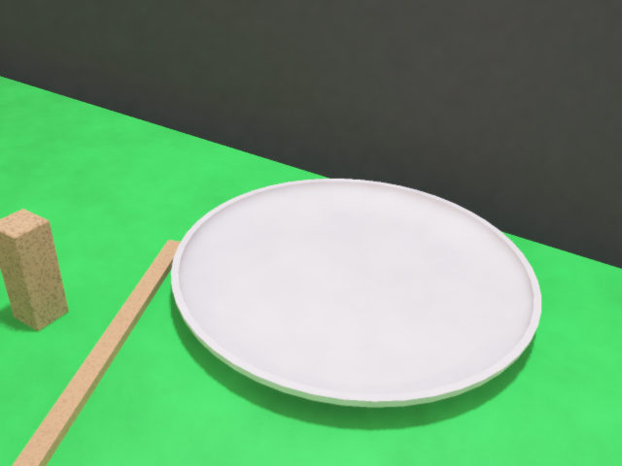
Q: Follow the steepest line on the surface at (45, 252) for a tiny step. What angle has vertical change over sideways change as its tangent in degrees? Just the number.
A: 90
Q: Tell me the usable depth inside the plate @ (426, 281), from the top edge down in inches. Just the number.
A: 0.6
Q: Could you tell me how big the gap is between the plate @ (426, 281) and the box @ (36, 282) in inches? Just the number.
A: 2.5
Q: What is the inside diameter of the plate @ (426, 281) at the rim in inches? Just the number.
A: 8.9
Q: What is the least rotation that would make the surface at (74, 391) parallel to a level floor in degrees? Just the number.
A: 0
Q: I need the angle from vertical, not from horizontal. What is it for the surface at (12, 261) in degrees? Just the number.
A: 0
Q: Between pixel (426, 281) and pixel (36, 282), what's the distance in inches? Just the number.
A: 9.5
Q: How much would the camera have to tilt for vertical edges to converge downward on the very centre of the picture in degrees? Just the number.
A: 57
